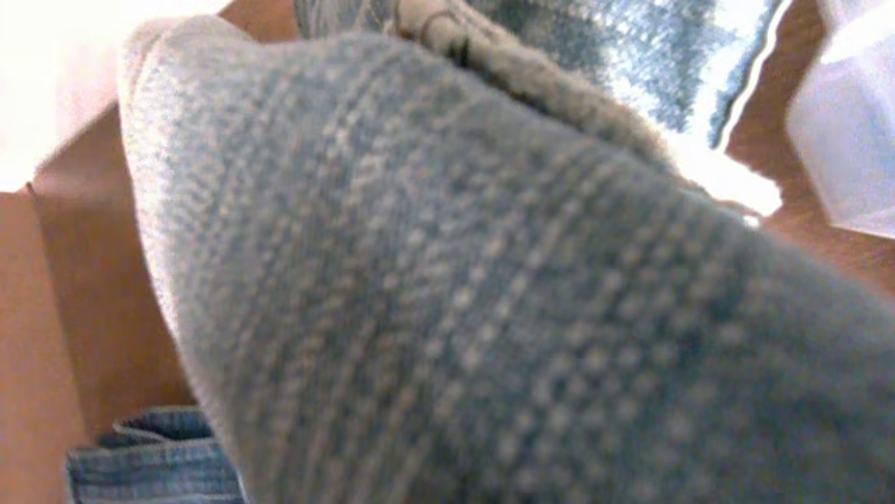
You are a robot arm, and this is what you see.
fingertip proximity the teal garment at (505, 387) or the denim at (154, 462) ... teal garment
